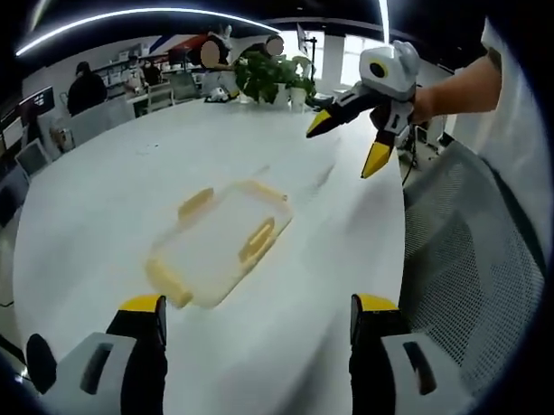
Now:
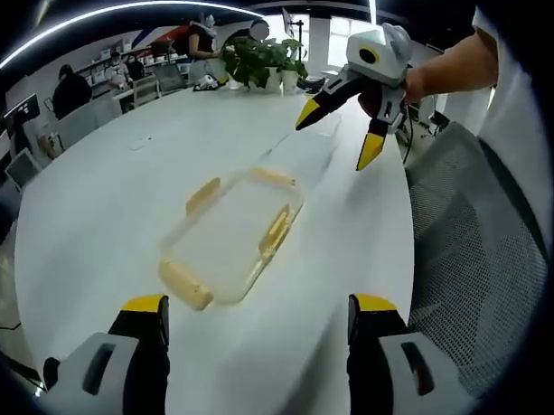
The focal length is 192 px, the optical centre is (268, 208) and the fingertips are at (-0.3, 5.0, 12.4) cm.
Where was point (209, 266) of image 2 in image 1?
[192, 269]
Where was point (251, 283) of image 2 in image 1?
[230, 288]
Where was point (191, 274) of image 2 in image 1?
[175, 274]
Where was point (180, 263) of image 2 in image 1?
[166, 264]
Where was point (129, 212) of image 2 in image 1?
[127, 214]
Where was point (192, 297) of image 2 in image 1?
[173, 295]
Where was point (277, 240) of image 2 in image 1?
[259, 250]
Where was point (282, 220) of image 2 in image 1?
[265, 232]
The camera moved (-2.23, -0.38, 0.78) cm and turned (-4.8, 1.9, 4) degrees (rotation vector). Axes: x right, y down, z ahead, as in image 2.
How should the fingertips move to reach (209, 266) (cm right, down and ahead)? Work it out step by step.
Same point in image 1: (192, 269)
Lens distortion: too large to triangulate
Depth by eye: about 18.3 cm
Right of the camera: about -6.1 cm
Down from the camera: about 5.9 cm
Offset = (right, down, depth) - fingertips = (-6.1, 5.9, 18.3) - (-0.3, 5.0, 12.4) = (-5.8, 0.9, 5.9) cm
If I closed now, would that point be between the fingertips? no
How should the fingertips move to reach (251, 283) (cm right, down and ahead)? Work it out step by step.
Same point in image 1: (230, 288)
Lens distortion: too large to triangulate
Depth by eye: about 17.3 cm
Right of the camera: about -1.6 cm
Down from the camera: about 7.2 cm
Offset = (right, down, depth) - fingertips = (-1.6, 7.2, 17.3) - (-0.3, 5.0, 12.4) = (-1.3, 2.2, 4.9) cm
If I closed now, would that point be between the fingertips? no
